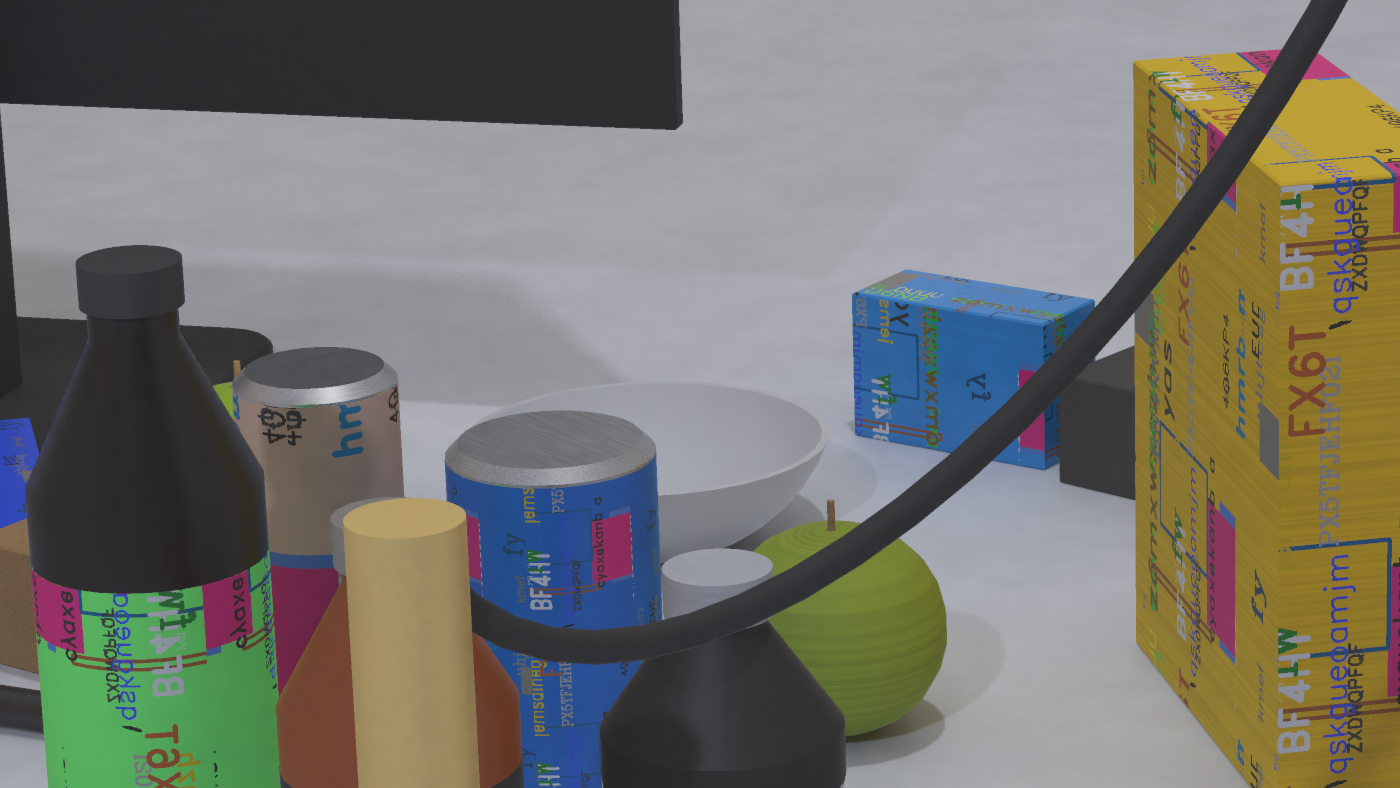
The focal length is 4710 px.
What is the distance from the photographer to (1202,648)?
1539mm

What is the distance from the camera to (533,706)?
146.1 centimetres

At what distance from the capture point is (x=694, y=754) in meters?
1.254

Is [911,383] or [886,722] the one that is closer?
[886,722]

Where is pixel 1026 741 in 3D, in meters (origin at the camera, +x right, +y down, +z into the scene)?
(0.107, 0.114, 1.541)

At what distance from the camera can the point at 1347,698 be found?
1462 mm

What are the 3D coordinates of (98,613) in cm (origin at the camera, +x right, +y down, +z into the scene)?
(-16.9, 6.2, 132.6)

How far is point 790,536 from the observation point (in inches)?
60.62

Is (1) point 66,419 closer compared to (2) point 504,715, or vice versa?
(2) point 504,715

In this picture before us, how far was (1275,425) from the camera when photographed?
143.5cm

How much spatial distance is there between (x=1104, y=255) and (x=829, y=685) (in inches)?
23.74

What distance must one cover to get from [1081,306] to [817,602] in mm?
328

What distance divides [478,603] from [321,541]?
0.383 m

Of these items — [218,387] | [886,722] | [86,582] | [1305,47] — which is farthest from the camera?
[218,387]

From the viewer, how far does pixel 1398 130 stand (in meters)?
1.462

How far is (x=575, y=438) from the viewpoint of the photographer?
4.817 ft

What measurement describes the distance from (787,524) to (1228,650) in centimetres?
28.3

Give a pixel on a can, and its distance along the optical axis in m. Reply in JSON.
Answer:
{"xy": [561, 563], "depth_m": 1.446}
